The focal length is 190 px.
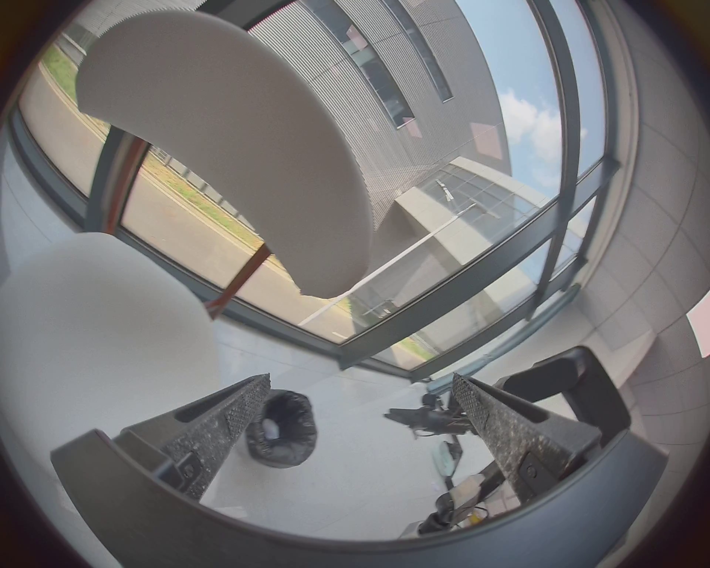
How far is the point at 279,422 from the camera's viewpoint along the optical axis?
567mm

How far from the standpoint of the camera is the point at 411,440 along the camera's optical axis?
4.708 feet

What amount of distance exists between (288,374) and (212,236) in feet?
2.40

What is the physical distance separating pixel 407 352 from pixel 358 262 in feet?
6.21

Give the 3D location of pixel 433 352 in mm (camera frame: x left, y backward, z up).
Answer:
(-959, -2158, -831)

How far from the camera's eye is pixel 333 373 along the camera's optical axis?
1.21 metres

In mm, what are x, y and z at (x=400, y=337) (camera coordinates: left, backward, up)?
(-289, -1173, -337)

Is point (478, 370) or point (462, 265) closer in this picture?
point (462, 265)

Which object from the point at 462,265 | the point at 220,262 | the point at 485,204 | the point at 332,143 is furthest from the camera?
the point at 462,265

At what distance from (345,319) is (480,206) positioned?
101.9cm

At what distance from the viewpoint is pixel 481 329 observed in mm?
2114

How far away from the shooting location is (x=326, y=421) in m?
0.90

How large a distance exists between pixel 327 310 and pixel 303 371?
1.220 feet

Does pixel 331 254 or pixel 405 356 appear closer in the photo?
pixel 331 254

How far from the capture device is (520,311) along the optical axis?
193.2 centimetres

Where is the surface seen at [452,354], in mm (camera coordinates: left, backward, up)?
(-1239, -2194, -881)

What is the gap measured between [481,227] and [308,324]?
1174mm

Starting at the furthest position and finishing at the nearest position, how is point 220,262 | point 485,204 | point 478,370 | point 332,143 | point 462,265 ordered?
point 478,370 → point 462,265 → point 485,204 → point 220,262 → point 332,143

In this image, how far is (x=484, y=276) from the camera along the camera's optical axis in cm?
102.0

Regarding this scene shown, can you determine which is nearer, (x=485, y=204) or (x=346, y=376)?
(x=485, y=204)

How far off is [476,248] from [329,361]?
121.5 centimetres

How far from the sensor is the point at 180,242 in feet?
1.88

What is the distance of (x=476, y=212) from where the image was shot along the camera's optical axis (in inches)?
35.32
